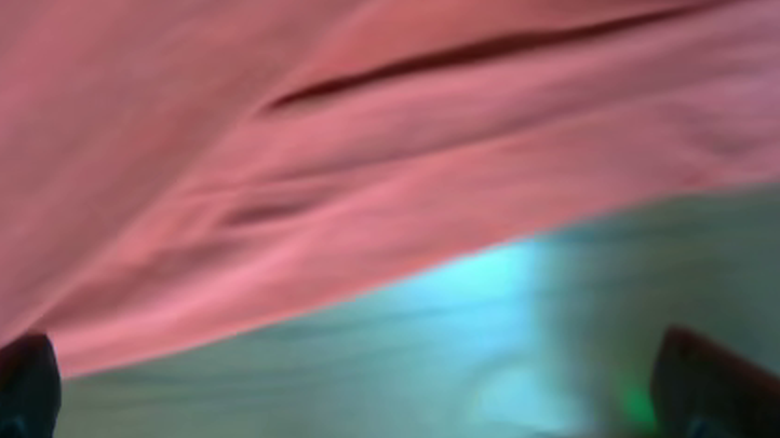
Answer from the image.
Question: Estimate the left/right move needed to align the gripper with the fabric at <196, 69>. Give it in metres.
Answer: Around 0.054m to the left.

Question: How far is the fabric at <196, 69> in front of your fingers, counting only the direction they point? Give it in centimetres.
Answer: Approximately 13.0cm.

